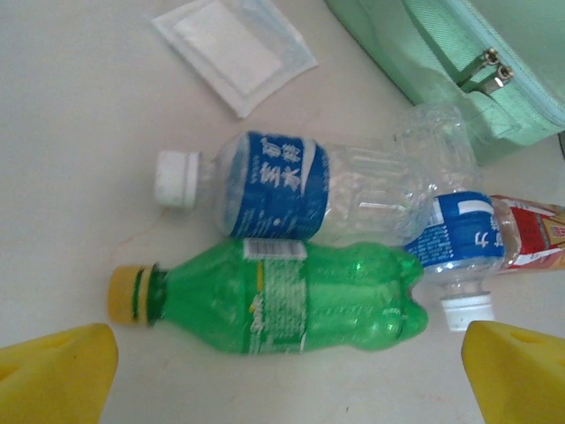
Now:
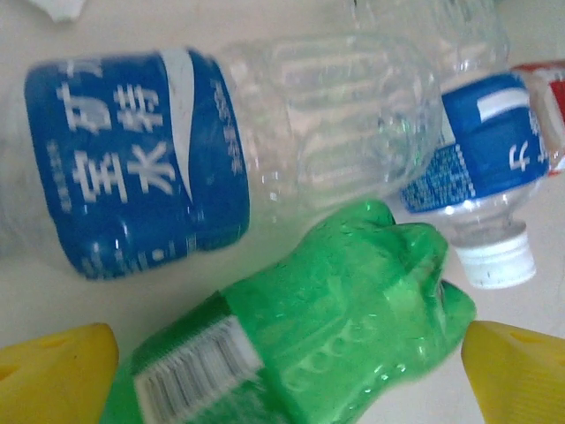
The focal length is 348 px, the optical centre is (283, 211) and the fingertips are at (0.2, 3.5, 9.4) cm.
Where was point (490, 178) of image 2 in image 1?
[463, 248]
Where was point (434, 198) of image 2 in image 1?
[428, 257]
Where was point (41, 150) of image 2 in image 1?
[251, 157]
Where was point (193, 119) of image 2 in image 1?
[312, 164]
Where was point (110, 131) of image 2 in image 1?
[277, 158]
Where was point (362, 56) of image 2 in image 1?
[392, 161]
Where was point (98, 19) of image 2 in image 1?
[256, 119]
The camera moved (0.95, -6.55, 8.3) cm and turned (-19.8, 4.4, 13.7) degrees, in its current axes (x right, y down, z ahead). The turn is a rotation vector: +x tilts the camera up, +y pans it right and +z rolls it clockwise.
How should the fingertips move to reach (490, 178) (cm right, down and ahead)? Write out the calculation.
Same point in image 1: (463, 248)
Lens distortion: small
With the camera's turn undone = (463, 248) rotated by (19.8, -4.4, -13.7) degrees = (427, 86)
Disparity in y = 86 − 178 = -92 px
Pixels from centre = 86 − 211 = -125 px
Depth = (focal length × move down − pixels from centre × move ahead) ÷ disparity = (348 × (-6.55) − (-125) × 8.3) ÷ (-92) = (-2279.4 − (-1037.5)) ÷ (-92) = -1241.9 ÷ (-92) = 13.5 cm
Right of the camera = (x − centre x) × depth ÷ focal length = (490 − 283) × 13.5 ÷ 348 = 8.0 cm
Down from the camera = (y − centre y) × depth ÷ focal length = (178 − 211) × 13.5 ÷ 348 = -1.3 cm
Offset = (right, down, depth) − fingertips = (8.0, -1.3, 13.5) − (0.2, 3.5, 9.4) = (7.8, -4.8, 4.1) cm
Would closing now pinch that exact spot? no
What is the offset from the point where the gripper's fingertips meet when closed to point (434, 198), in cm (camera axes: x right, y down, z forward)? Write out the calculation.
Same point in image 1: (428, 257)
Lens distortion: small
With the camera's turn undone = (428, 257) rotated by (19.8, -4.4, -13.7) degrees = (394, 104)
Disparity in y = 104 − 198 = -94 px
Pixels from centre = 104 − 211 = -107 px
Depth = (focal length × move down − pixels from centre × move ahead) ÷ disparity = (348 × (-6.55) − (-107) × 8.3) ÷ (-94) = (-2279.4 − (-888.1)) ÷ (-94) = -1391.3 ÷ (-94) = 14.8 cm
Right of the camera = (x − centre x) × depth ÷ focal length = (434 − 283) × 14.8 ÷ 348 = 6.4 cm
Down from the camera = (y − centre y) × depth ÷ focal length = (198 − 211) × 14.8 ÷ 348 = -0.6 cm
Offset = (right, down, depth) − fingertips = (6.4, -0.6, 14.8) − (0.2, 3.5, 9.4) = (6.2, -4.1, 5.4) cm
Would closing now pinch that exact spot? no
